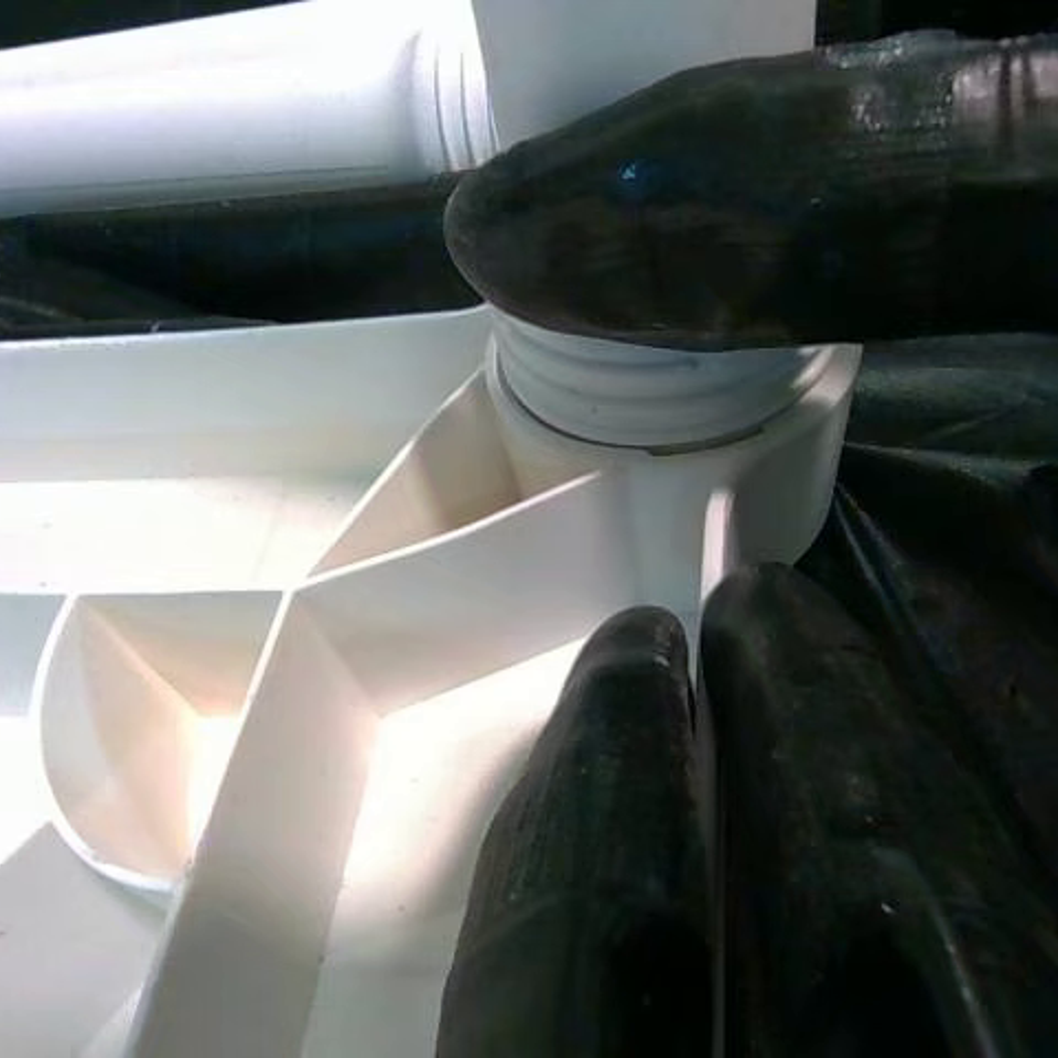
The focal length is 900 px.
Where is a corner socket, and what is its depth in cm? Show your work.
Location: (664, 439)
Edge pixels: (501, 373), (790, 405)
Size in the image = √((790 − 501)² + (405 − 373)²) = 291 px
Real size ≈ 4.1 cm
Depth = focal length × real size ÷ size in the image = 900 × 4.1 ÷ 291 = 12.7 cm
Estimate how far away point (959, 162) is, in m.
0.073
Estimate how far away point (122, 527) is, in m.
0.185
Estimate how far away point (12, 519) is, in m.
0.189
